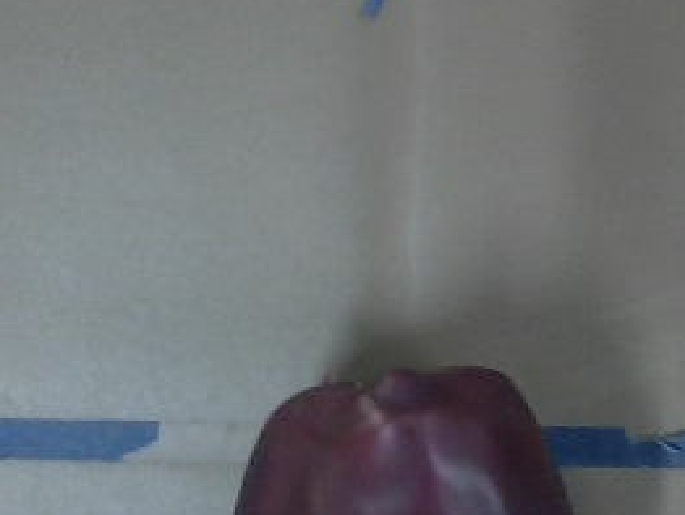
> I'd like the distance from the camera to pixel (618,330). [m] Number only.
0.277
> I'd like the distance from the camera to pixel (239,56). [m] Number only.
0.279
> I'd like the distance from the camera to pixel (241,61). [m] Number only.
0.279
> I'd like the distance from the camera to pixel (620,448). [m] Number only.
0.279
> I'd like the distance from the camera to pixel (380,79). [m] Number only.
0.276
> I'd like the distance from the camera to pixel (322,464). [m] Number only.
0.230
